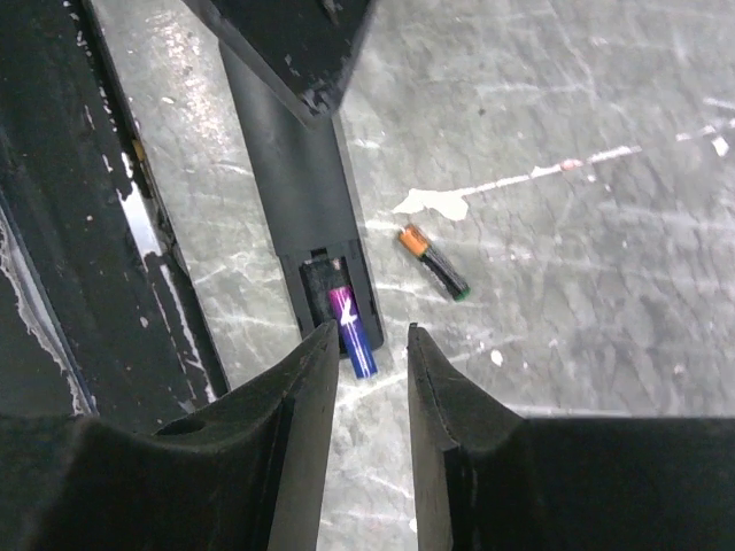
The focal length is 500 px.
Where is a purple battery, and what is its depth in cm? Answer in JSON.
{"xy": [342, 297], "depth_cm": 22.9}
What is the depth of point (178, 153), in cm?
22.3
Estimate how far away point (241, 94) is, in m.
0.21
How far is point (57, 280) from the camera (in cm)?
23.4
